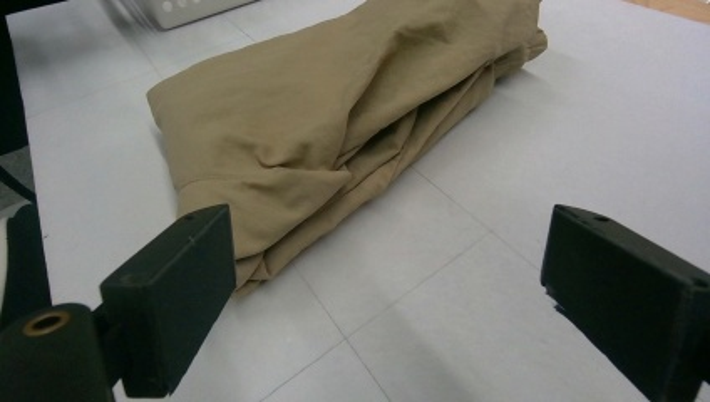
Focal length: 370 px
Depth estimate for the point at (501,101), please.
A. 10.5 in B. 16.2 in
A
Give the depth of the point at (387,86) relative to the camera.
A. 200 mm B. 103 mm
A
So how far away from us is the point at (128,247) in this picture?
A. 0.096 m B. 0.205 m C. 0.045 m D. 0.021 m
B
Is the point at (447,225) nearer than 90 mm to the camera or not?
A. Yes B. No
B
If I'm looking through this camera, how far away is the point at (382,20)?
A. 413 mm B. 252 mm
B
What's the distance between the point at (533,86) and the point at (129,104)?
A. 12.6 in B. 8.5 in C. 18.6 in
A
